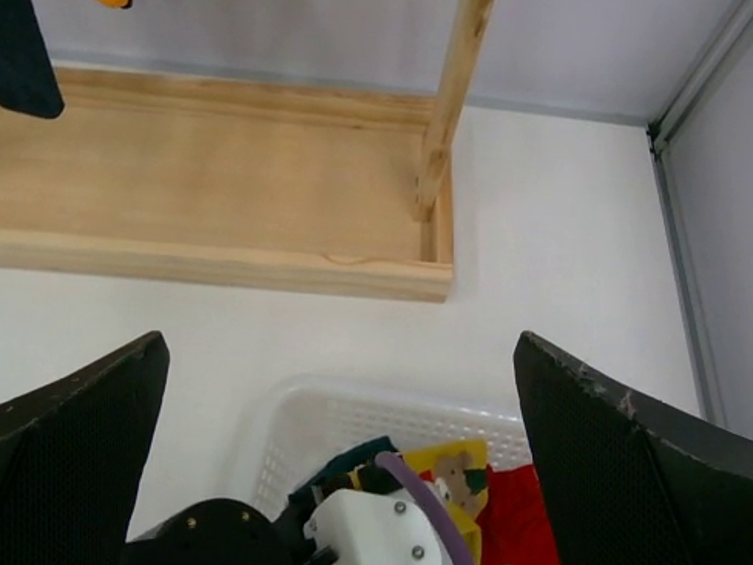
I need to line up with the white basket at (x=314, y=417). How far sideways? In inches, please. Round it. Digits only. Use signs: + is right.
-1
How far away along the pointing direction is the white basket at (x=314, y=417) from the gripper fingertips? In inches, please. Round it. Digits only.
5
